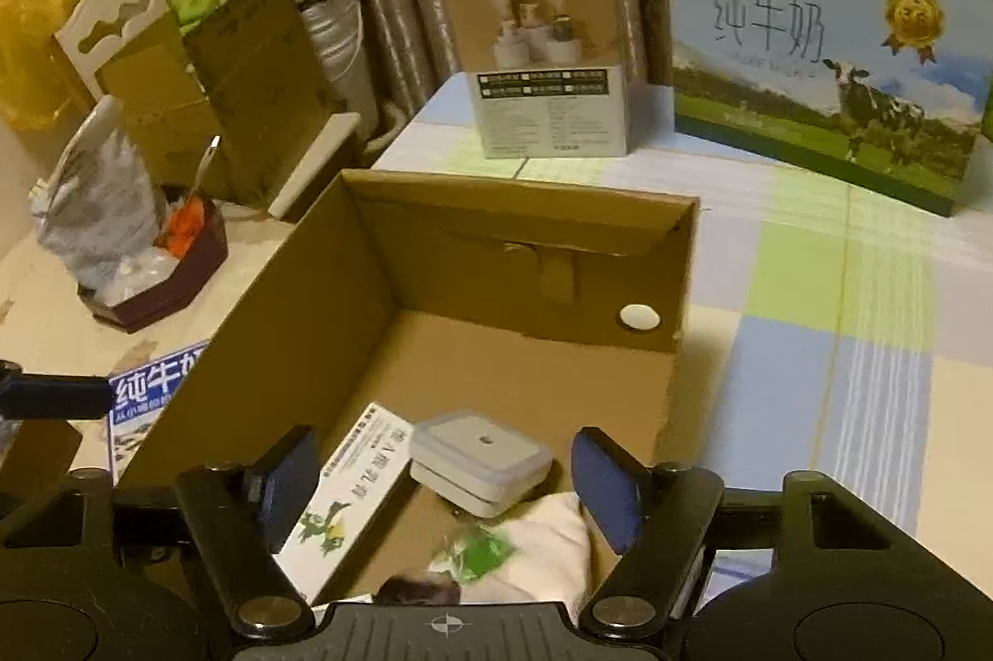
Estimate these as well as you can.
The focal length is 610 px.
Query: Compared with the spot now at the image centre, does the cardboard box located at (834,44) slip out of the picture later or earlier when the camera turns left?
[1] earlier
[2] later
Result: 1
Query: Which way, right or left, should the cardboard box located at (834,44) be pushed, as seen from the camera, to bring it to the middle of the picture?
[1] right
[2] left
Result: 2
